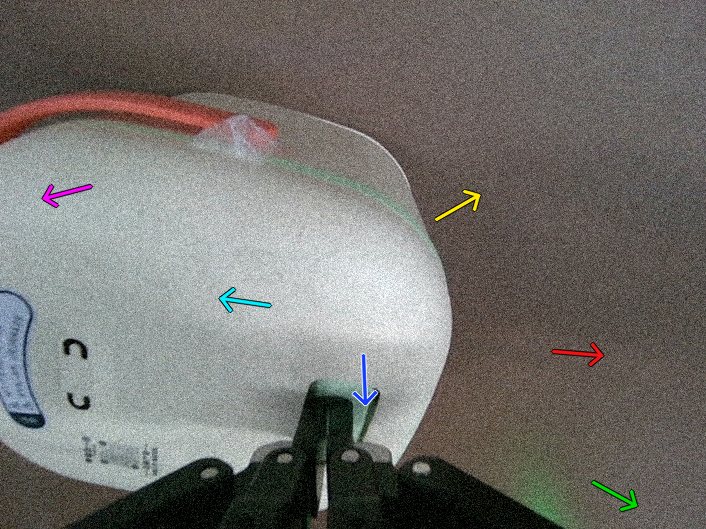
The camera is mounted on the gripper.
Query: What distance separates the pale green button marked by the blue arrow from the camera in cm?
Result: about 15.5 centimetres
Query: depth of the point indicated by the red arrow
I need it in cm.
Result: about 36.9 centimetres
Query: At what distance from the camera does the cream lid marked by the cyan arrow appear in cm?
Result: about 13.6 centimetres
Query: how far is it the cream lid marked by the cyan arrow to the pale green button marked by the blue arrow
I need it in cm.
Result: about 6.5 centimetres
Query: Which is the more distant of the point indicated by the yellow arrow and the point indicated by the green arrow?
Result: the point indicated by the green arrow
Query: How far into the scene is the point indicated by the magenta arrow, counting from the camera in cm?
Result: about 12.5 centimetres
